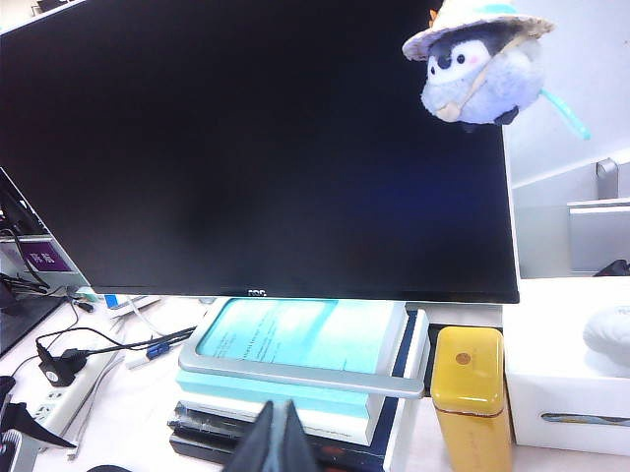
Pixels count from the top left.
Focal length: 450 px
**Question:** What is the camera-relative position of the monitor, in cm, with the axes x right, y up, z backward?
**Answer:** (-6.8, 7.2, -37.4)

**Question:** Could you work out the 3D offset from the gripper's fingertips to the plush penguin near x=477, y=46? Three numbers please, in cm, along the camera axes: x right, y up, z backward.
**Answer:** (8.5, 12.8, -12.3)

